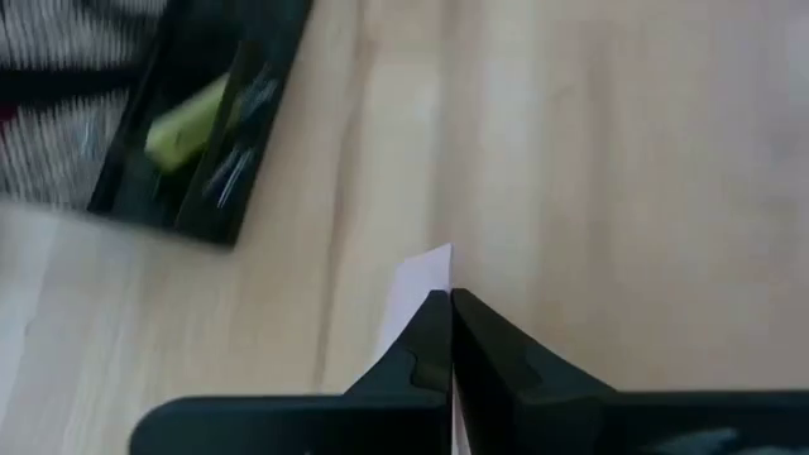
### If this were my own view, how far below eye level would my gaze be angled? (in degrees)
68 degrees

